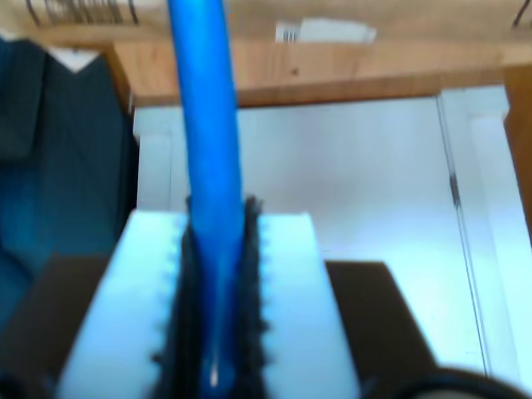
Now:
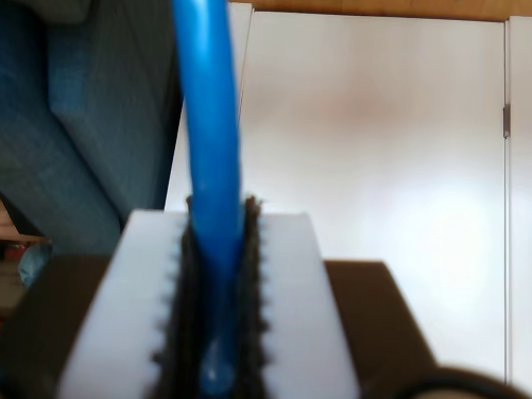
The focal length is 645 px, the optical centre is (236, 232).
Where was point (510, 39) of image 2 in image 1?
[443, 112]
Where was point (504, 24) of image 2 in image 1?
[437, 98]
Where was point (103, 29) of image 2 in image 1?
[49, 158]
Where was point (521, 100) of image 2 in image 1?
[465, 168]
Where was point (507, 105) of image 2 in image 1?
[452, 175]
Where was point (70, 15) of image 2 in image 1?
[15, 151]
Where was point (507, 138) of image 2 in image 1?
[457, 206]
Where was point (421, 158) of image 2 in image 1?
[378, 236]
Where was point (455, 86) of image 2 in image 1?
[399, 162]
